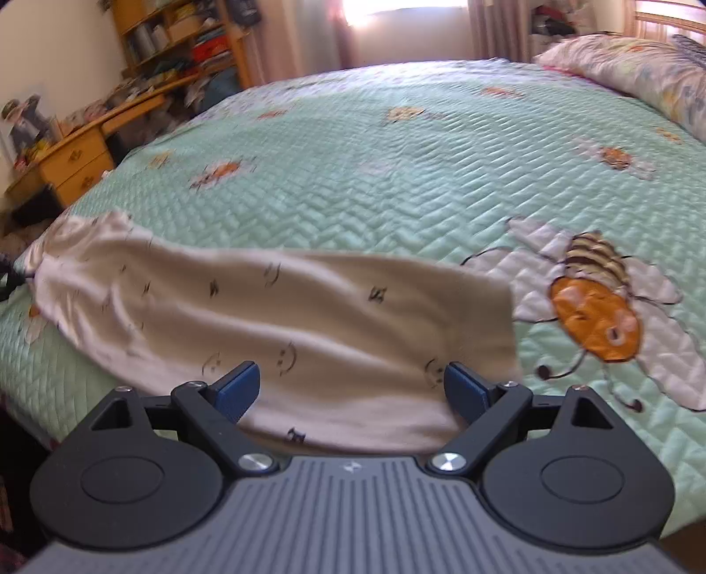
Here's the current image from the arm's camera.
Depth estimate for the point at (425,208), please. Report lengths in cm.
26.3
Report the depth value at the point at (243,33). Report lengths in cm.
170.1
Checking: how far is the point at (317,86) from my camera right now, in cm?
106.6
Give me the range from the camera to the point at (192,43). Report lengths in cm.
164.4
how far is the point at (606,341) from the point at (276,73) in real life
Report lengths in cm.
254.6
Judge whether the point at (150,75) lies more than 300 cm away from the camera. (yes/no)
No
